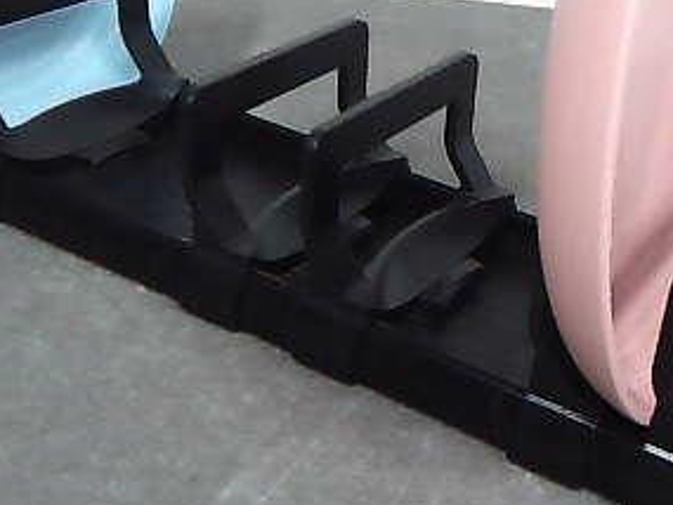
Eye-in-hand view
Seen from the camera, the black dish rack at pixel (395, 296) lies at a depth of 35 centimetres.
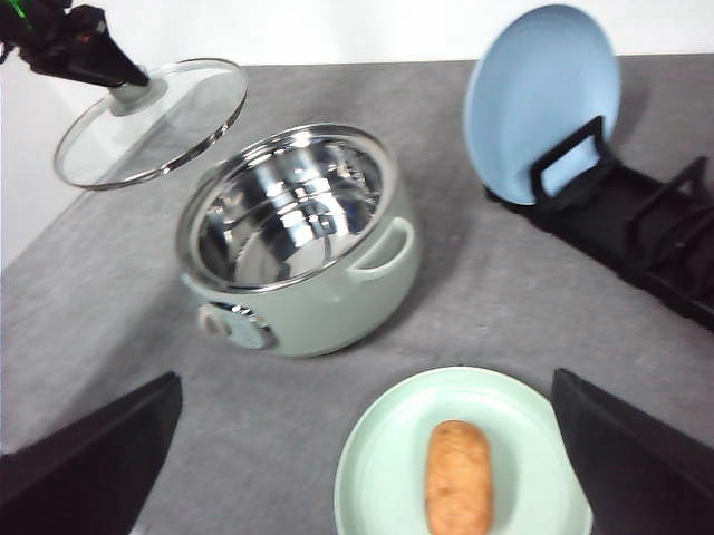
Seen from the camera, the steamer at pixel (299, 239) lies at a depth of 61 centimetres.
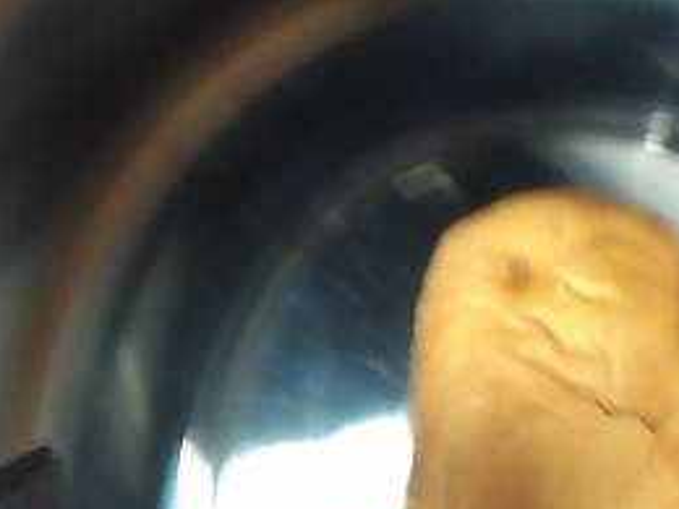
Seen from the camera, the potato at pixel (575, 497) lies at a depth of 15 centimetres.
